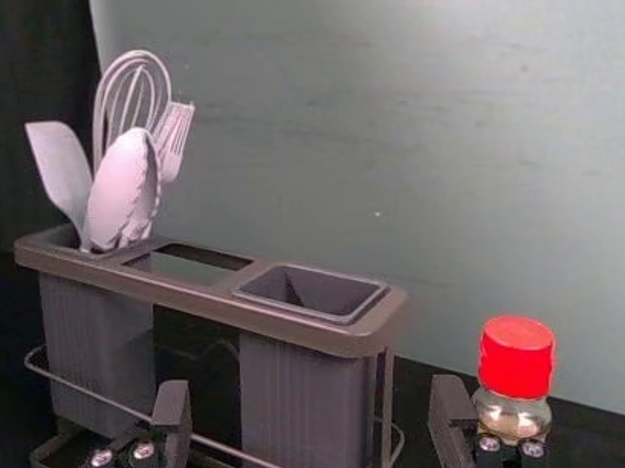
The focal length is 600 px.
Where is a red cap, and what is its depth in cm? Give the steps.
Location: (515, 343)
Edges: (513, 396), (519, 317)
Size in pixels = √((519 − 513)² + (396 − 317)²) = 79 px
True size ≈ 3.5 cm
Depth = focal length × true size ÷ size in pixels = 600 × 3.5 ÷ 79 = 26.6 cm
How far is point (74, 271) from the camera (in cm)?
33.8
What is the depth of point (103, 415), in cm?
36.5
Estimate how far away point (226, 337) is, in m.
0.611
